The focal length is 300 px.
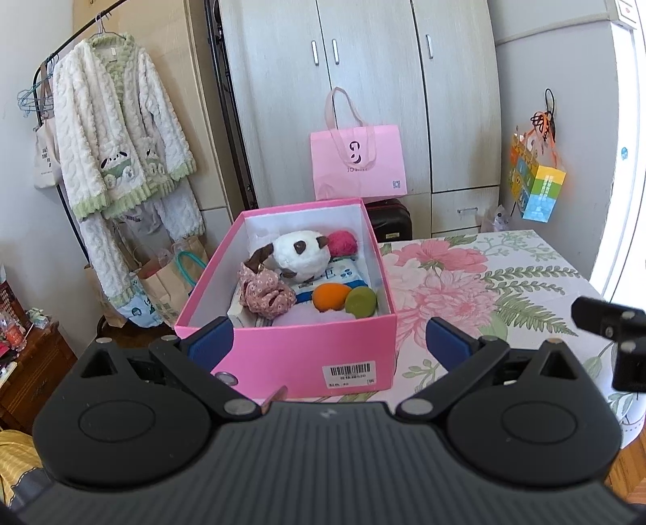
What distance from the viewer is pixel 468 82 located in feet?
3.128

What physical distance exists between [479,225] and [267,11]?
49.46 inches

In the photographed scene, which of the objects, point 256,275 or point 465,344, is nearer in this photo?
point 465,344

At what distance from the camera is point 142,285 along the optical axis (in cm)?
104.6

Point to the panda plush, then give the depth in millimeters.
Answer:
[300, 255], 413 millimeters

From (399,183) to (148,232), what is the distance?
1177 mm

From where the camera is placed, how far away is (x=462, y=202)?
1.200 metres

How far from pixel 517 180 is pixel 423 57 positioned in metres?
0.563

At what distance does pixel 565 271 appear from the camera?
0.401 meters

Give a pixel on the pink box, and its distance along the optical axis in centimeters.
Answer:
(306, 355), 25.6 centimeters

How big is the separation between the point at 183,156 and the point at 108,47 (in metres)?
0.556

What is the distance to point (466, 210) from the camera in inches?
48.01

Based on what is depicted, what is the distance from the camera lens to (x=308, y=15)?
2.739 ft

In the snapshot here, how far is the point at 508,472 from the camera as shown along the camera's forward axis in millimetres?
35

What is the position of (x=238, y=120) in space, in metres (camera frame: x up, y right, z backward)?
(0.482, -0.328, -1.023)

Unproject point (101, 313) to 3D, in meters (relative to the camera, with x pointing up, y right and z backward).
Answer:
(-0.345, -1.192, -1.249)

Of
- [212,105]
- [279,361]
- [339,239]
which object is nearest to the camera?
[279,361]

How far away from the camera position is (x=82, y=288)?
114.1cm

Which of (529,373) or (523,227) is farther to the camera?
(523,227)
